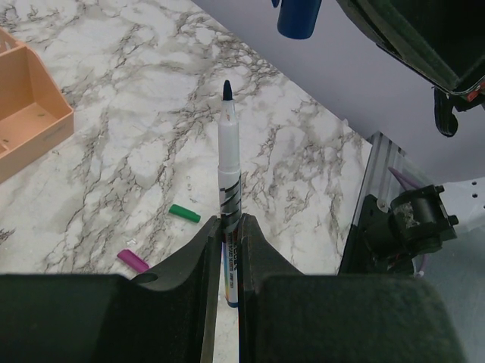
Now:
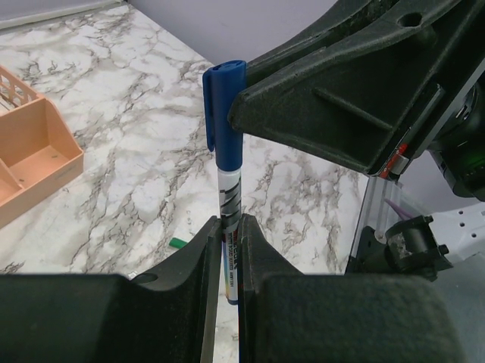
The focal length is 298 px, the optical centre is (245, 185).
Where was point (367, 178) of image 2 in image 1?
[371, 146]
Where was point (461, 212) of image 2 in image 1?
[474, 183]
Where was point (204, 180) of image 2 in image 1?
[204, 144]
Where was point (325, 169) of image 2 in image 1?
[329, 135]
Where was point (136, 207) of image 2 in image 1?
[133, 172]
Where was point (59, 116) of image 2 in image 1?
[44, 68]
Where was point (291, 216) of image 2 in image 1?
[294, 183]
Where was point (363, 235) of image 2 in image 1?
[365, 204]
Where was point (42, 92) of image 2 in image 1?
[23, 41]
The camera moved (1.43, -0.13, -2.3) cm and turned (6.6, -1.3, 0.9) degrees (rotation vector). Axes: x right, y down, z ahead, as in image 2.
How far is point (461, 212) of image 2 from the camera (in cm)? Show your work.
In image 1: (474, 183)
Lens distortion: small
Corrected for the turn = (474, 183) rotated by (-6.6, 1.3, -0.9) degrees = (486, 214)
Parallax in x = 486 - 461 = 25 px
Pixels from centre = 486 - 245 = 241 px
Depth = (focal length · move right - pixels from centre · move ahead) / parallax = (298 · 1.43 - 241 · (-2.3)) / 25 = (426.14 - (-554.3)) / 25 = 980.44 / 25 = 39.2 cm
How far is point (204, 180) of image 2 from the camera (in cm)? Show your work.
In image 1: (204, 144)
Lens distortion: small
Corrected for the turn = (204, 144) rotated by (-6.6, 1.3, -0.9) degrees = (211, 179)
Parallax in x = 211 - 204 = 7 px, too small to triangulate
Estimated depth ≈ 49.3 cm
